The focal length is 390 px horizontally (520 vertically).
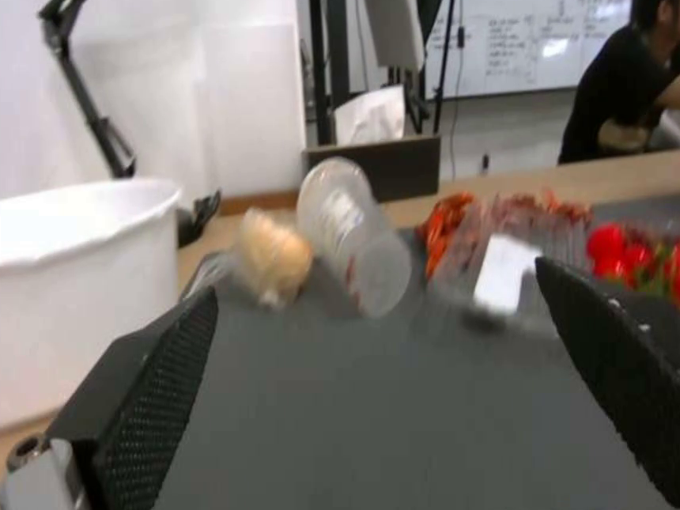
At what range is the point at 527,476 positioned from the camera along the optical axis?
19.2cm

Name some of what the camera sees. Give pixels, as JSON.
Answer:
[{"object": "clear plastic cup", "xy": [351, 232]}]

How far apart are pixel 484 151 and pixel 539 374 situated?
2.87m

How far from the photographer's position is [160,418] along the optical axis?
0.09 m

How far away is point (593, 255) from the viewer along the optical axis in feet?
1.09

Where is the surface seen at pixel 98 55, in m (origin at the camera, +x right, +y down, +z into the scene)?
(-0.408, -0.253, 0.642)

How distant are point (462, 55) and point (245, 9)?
2181mm

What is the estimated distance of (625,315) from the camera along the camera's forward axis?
85mm

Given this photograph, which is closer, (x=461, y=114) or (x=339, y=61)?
(x=339, y=61)

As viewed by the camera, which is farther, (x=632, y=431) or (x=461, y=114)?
(x=461, y=114)

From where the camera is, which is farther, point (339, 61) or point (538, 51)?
point (538, 51)

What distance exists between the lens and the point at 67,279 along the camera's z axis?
242 millimetres

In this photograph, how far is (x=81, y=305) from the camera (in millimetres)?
255

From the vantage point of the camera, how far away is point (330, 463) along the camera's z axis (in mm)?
211

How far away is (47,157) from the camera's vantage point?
66.3 cm

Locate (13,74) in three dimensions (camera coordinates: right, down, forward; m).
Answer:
(-0.540, -0.223, 0.628)

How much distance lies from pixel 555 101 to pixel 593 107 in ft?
3.88

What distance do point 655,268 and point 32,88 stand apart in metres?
0.86
